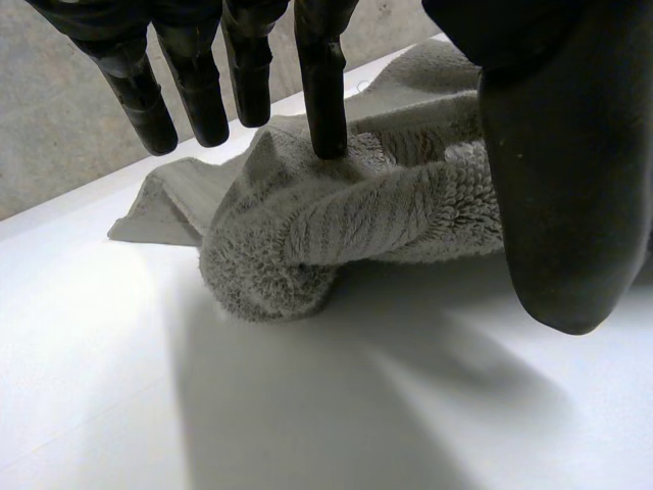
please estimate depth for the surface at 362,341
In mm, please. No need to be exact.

147 millimetres

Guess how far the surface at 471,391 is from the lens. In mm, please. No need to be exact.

117 millimetres

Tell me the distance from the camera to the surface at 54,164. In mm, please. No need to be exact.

577 millimetres

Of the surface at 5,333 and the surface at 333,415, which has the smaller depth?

the surface at 333,415

